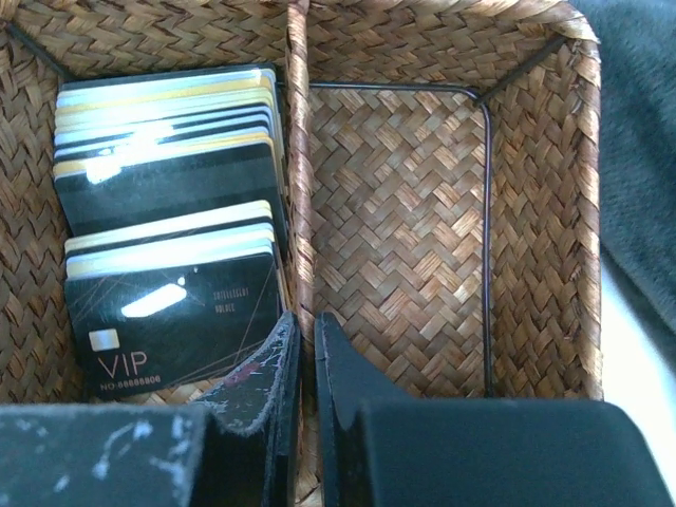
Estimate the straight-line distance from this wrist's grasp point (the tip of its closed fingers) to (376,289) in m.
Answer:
0.07

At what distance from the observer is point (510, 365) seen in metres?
0.20

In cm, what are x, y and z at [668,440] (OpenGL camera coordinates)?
(17.7, -10.1, -24.7)

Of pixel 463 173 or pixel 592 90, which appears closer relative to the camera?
pixel 592 90

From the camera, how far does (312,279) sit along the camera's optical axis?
0.464 ft

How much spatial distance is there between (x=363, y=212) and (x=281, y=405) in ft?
0.47

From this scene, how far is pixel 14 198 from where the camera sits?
0.461 ft

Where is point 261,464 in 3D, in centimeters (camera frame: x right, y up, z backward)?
(-0.8, -2.3, -4.9)

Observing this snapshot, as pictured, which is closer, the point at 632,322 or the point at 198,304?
the point at 198,304

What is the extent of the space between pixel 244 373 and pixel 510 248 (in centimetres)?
15.3

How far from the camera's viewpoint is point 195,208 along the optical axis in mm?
184

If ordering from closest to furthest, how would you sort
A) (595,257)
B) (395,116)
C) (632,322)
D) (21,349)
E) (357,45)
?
1. (21,349)
2. (595,257)
3. (357,45)
4. (395,116)
5. (632,322)

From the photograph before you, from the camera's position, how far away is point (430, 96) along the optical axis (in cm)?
22.0

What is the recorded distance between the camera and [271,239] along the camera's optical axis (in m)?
0.19

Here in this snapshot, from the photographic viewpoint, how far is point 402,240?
21.7 centimetres

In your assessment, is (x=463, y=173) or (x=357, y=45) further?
(x=463, y=173)

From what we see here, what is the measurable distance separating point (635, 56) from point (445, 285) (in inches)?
4.53

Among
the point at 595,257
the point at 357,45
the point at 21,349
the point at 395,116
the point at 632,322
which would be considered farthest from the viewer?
the point at 632,322

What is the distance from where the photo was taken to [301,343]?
0.446 ft

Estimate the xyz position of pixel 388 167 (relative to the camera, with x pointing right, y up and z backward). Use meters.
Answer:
(0.023, 0.041, -0.217)

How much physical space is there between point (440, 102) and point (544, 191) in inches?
2.72

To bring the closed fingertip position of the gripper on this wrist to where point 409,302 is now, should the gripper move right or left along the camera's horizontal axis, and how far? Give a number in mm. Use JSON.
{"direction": "right", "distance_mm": 42}

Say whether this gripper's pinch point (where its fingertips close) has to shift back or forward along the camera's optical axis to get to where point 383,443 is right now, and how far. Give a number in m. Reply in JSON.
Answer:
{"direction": "back", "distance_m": 0.113}

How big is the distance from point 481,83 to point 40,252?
196mm

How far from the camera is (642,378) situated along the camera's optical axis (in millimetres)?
244

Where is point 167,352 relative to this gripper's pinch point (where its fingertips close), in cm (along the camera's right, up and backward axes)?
(-6.1, -1.9, -3.4)

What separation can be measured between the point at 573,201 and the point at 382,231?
81mm
